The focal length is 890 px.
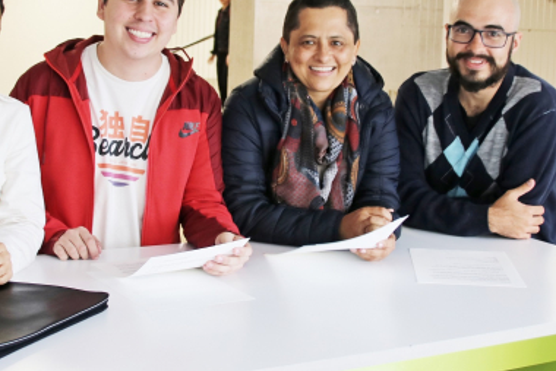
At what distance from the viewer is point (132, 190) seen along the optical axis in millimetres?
2147

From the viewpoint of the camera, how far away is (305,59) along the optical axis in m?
2.24

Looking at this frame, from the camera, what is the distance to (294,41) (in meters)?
2.26

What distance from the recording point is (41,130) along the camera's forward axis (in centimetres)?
210

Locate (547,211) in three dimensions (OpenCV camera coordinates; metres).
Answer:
(0.75, 0.07, 2.50)

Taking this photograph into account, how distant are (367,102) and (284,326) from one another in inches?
37.1

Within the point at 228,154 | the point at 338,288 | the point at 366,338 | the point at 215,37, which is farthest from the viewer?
the point at 215,37

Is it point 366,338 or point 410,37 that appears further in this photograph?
point 410,37

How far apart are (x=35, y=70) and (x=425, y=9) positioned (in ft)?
17.8

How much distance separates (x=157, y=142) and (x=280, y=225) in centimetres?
36

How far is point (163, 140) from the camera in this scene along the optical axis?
2.13m

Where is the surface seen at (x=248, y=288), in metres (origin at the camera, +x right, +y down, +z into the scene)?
(-0.06, 0.21, 1.77)

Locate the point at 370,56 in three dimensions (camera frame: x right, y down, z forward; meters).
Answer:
(0.71, -0.99, 6.92)

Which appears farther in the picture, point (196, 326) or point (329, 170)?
point (329, 170)

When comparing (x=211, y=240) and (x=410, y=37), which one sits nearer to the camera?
(x=211, y=240)

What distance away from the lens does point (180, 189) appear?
85.6 inches

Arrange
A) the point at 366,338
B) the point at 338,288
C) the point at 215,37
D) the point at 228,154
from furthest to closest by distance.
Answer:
the point at 215,37 > the point at 228,154 > the point at 338,288 > the point at 366,338

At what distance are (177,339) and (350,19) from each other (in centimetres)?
109

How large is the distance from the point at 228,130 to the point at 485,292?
82cm

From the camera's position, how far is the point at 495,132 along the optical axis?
8.07 ft

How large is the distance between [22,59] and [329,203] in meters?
12.8

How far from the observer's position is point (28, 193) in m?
1.88

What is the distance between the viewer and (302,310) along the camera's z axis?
1.62m
